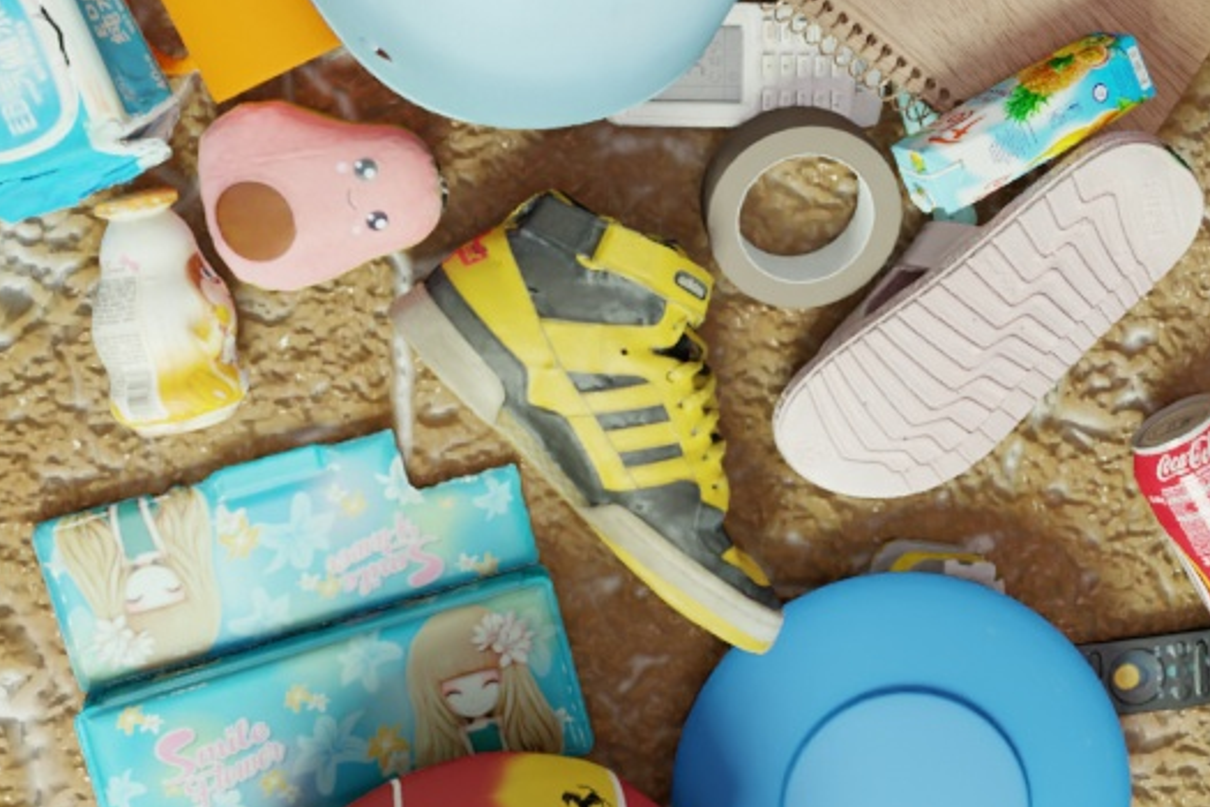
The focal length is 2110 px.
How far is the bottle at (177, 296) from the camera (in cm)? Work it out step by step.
Edges: (138, 189), (186, 432)
True size across the line of sight ≈ 11.2 cm
Size in pixels = √((186 − 138)² + (432 − 189)²) = 248 px
Depth = focal length × true size ÷ size in pixels = 2110 × 11.2 ÷ 248 = 95.3 cm
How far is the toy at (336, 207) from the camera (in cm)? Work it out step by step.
Edges: (198, 189), (445, 190)
True size across the line of sight ≈ 11.3 cm
Size in pixels = √((445 − 198)² + (190 − 189)²) = 247 px
Depth = focal length × true size ÷ size in pixels = 2110 × 11.3 ÷ 247 = 96.5 cm
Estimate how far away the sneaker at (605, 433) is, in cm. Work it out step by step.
Edges: (419, 278), (777, 637)
True size across the line of sight ≈ 23.7 cm
Size in pixels = √((777 − 419)² + (637 − 278)²) = 507 px
Depth = focal length × true size ÷ size in pixels = 2110 × 23.7 ÷ 507 = 98.6 cm
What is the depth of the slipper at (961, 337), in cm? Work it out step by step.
Edges: (814, 486), (1172, 153)
True size across the line of sight ≈ 23.8 cm
Size in pixels = √((1172 − 814)² + (486 − 153)²) = 489 px
Depth = focal length × true size ÷ size in pixels = 2110 × 23.8 ÷ 489 = 102.7 cm
